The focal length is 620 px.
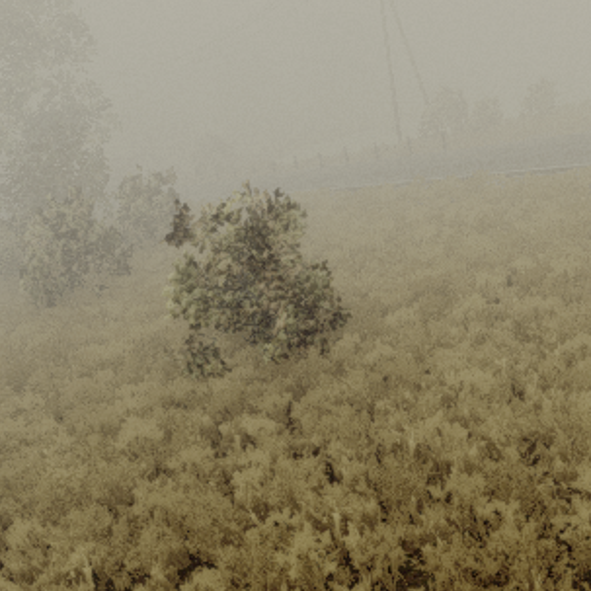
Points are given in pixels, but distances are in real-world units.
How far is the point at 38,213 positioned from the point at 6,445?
11840 millimetres

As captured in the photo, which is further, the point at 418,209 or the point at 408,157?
the point at 408,157

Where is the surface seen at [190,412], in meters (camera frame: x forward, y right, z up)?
(8.79, -1.48, -1.69)

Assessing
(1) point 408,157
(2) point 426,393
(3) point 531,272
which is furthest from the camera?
(1) point 408,157

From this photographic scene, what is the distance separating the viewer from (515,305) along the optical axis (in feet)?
30.4

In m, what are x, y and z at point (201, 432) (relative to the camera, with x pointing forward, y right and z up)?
(8.69, -1.31, -1.95)

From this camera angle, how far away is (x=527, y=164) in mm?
22212

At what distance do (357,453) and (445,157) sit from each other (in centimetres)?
2426

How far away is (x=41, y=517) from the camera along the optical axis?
668cm

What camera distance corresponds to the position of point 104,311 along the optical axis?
16.6 metres

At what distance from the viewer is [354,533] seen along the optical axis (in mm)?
5622

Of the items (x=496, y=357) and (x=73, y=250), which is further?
(x=73, y=250)

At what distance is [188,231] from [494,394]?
5.45 meters

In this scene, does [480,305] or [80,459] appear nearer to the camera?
[80,459]

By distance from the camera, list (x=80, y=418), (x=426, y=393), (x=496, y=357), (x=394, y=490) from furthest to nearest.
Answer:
1. (x=80, y=418)
2. (x=496, y=357)
3. (x=426, y=393)
4. (x=394, y=490)

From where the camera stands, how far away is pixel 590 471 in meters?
5.35

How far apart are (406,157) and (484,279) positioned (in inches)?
945

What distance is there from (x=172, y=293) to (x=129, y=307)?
6.06m

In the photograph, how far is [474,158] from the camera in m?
26.3

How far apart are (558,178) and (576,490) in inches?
595

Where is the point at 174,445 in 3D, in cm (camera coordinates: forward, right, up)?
(782, -153, -193)
